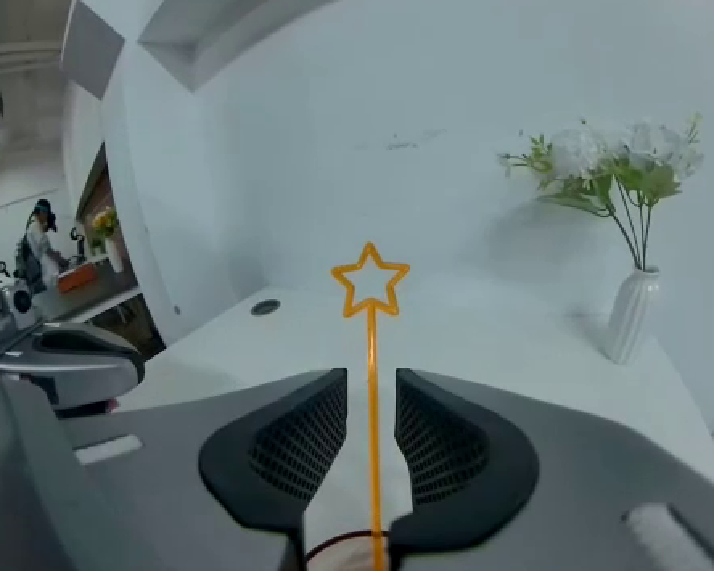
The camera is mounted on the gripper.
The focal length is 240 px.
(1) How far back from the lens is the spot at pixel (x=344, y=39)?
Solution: 28.3cm.
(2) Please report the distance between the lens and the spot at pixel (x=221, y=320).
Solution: 49.9cm.
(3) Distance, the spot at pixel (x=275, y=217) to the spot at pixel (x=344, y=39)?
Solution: 38.3cm.
